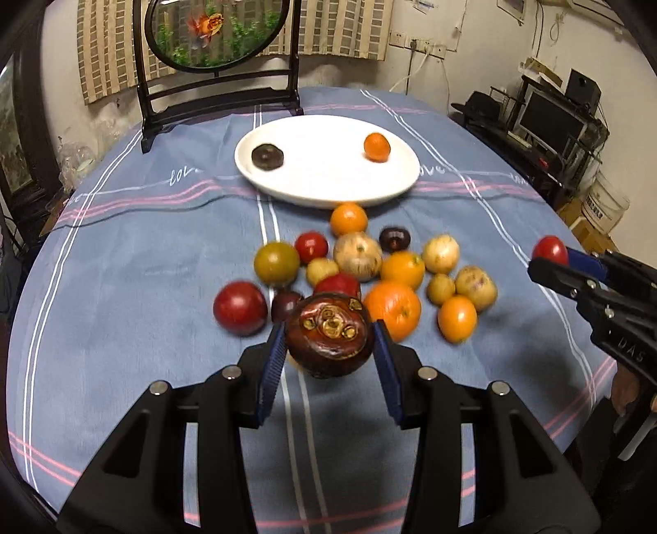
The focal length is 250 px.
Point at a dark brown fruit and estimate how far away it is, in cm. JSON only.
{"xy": [329, 338], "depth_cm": 10.5}
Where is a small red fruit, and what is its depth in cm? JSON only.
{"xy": [311, 245], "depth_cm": 22.0}
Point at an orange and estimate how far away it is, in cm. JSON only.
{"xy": [391, 301], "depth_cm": 17.0}
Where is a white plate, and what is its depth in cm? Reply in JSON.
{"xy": [327, 169], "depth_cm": 33.6}
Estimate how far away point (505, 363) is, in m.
0.176
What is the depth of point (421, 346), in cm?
18.9
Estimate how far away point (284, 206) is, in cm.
28.4
